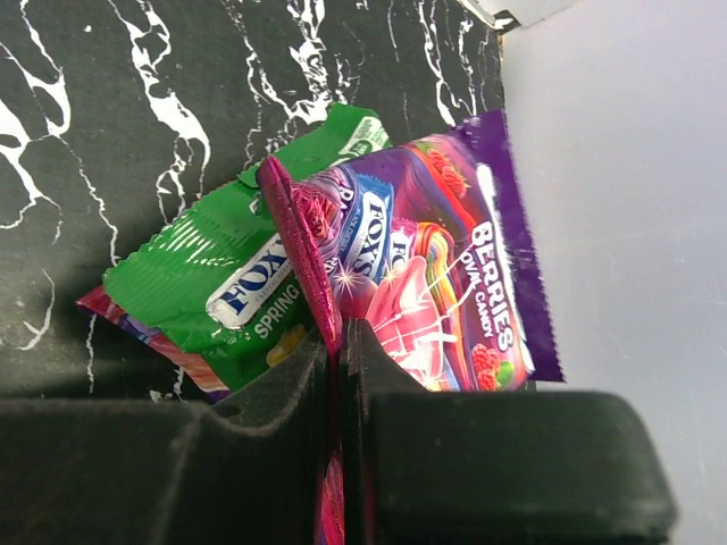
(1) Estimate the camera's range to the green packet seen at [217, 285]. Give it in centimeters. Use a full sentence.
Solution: Seen from the camera, the green packet seen at [217, 285] lies at a depth of 13.3 centimeters.
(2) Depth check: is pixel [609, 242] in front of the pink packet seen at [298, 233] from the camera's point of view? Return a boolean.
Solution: False
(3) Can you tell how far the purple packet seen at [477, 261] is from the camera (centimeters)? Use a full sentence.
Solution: Seen from the camera, the purple packet seen at [477, 261] lies at a depth of 17.8 centimeters.
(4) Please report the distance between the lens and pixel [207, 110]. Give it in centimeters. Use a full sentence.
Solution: Pixel [207, 110] has a depth from the camera of 20.3 centimeters.
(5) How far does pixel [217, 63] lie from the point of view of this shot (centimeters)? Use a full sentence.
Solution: From the viewpoint of this photo, pixel [217, 63] is 21.0 centimeters away.
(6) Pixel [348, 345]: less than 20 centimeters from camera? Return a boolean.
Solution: True
